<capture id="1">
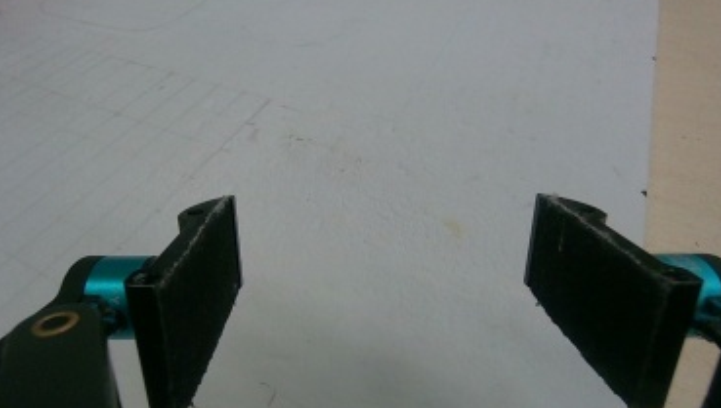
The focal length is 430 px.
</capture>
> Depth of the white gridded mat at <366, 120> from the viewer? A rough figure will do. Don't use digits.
Twenty-three centimetres.
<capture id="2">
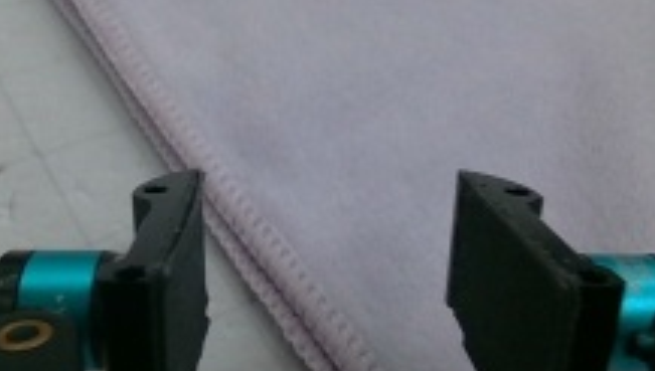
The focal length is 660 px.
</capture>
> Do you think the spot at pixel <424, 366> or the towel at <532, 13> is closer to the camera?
The spot at pixel <424, 366>.
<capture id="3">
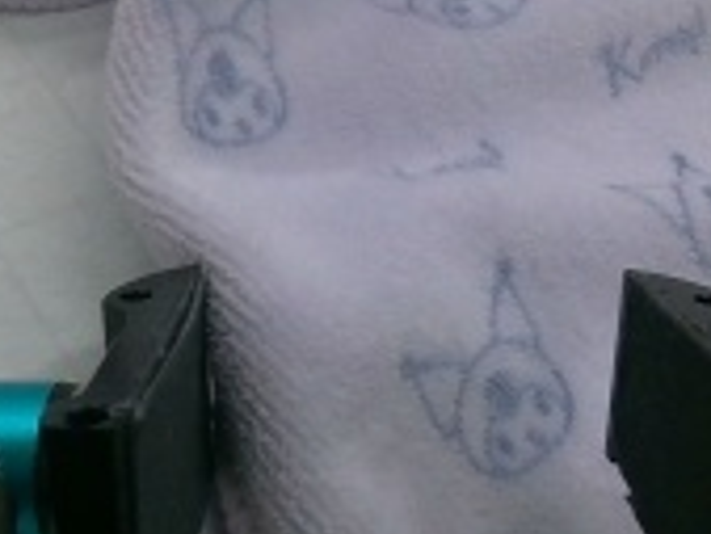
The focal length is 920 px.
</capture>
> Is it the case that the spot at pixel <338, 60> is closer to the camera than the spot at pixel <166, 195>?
No.
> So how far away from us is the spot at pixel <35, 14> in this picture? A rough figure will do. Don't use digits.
Fourteen centimetres.
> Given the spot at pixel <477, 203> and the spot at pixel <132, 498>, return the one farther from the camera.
The spot at pixel <477, 203>.
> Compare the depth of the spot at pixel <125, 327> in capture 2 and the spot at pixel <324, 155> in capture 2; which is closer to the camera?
The spot at pixel <125, 327> in capture 2.
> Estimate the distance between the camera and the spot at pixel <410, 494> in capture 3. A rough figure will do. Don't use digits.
Nine centimetres.
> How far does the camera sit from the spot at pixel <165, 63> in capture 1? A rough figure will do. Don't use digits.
Twenty-eight centimetres.
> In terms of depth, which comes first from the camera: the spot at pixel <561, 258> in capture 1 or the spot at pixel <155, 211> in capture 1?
The spot at pixel <561, 258> in capture 1.
